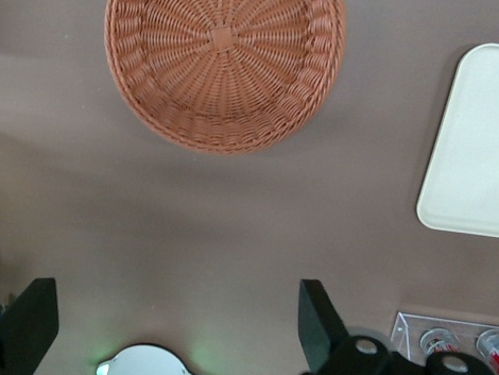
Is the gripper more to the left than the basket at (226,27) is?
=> Yes.
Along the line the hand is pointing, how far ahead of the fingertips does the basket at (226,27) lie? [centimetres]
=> Approx. 39.9 cm.
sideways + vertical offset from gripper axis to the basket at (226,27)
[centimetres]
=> Right 3.3 cm, then up 15.2 cm.
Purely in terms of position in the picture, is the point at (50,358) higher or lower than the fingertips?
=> Lower.
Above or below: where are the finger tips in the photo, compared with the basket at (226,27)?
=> Below.
